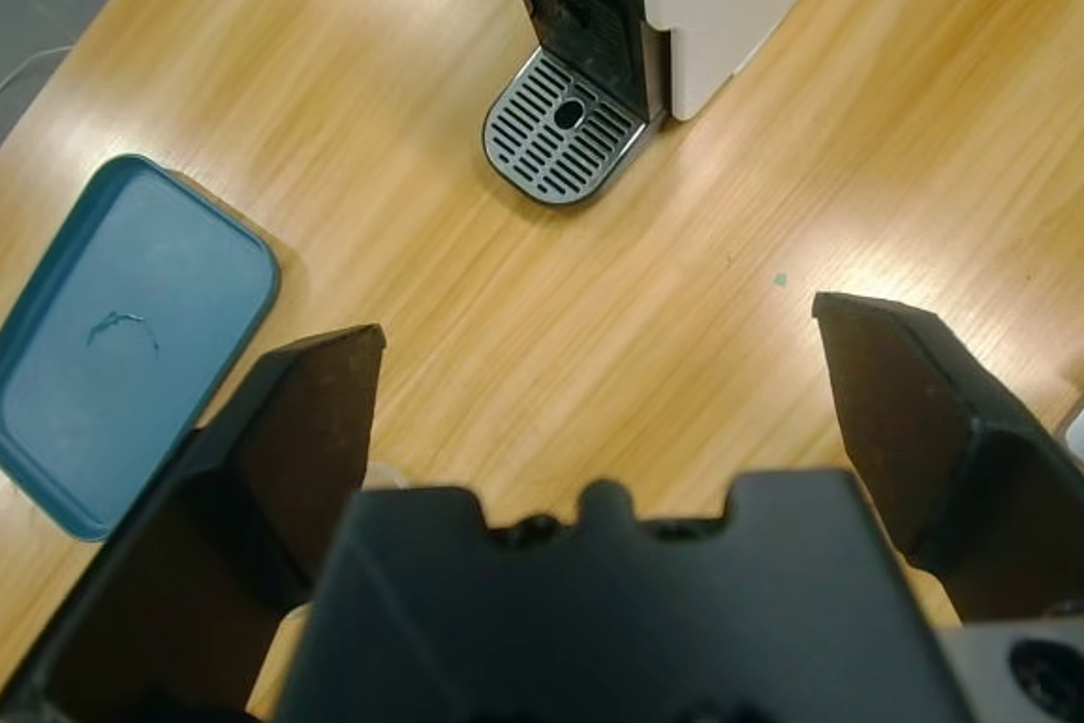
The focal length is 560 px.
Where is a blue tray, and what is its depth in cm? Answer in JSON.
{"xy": [149, 292], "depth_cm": 38.3}
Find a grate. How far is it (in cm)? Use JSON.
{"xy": [558, 136], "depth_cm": 33.0}
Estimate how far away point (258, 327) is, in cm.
37.2
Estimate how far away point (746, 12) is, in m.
0.289
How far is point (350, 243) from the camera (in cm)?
36.9
